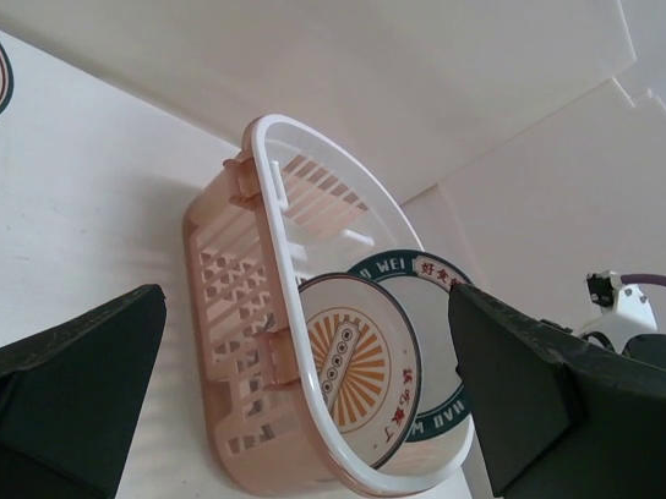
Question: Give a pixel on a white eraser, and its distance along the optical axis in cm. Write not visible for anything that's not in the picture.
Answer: not visible

